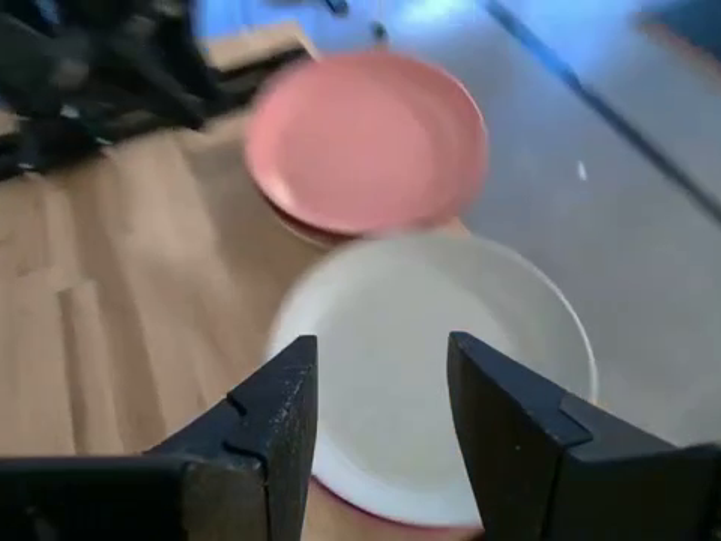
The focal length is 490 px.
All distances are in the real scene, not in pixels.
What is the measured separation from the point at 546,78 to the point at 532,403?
229.5 centimetres

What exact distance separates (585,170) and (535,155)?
179 mm

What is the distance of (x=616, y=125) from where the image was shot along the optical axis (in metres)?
1.92

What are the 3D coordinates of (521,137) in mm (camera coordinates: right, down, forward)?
(612, -506, 1887)

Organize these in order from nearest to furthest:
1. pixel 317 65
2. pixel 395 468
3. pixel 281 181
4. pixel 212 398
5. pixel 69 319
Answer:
1. pixel 395 468
2. pixel 281 181
3. pixel 317 65
4. pixel 212 398
5. pixel 69 319

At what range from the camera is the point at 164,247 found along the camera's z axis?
59.3 centimetres

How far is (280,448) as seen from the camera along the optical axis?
2.54 inches

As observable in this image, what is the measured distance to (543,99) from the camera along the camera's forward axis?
2007mm

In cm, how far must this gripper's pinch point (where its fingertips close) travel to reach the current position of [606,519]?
6.0

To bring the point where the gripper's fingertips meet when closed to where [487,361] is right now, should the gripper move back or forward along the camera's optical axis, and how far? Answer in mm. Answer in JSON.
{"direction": "back", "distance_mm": 20}

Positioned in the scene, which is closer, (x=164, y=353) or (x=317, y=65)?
(x=317, y=65)

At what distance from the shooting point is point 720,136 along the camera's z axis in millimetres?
1876

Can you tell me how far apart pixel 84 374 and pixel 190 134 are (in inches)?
14.63

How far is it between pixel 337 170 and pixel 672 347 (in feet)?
4.50

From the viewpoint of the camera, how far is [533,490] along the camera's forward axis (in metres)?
0.07

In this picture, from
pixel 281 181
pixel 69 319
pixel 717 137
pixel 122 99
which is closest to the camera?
pixel 122 99

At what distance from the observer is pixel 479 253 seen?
352 millimetres

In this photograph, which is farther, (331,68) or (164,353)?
(164,353)

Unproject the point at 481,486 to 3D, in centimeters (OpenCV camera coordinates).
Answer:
(2.1, 3.8, 8.7)

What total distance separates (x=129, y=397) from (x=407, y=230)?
342 mm

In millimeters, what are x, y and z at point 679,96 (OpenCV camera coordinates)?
(1276, -696, 2001)

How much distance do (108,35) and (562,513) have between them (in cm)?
35.7

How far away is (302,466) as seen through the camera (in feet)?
0.28

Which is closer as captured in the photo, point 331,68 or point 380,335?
point 380,335

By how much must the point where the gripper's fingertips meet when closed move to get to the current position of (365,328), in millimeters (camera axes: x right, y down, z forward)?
(-2, 21, 231)

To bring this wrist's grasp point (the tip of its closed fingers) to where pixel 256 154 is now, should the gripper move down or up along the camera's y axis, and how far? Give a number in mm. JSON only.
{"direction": "up", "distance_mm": 117}

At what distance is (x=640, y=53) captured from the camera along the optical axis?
2159 mm
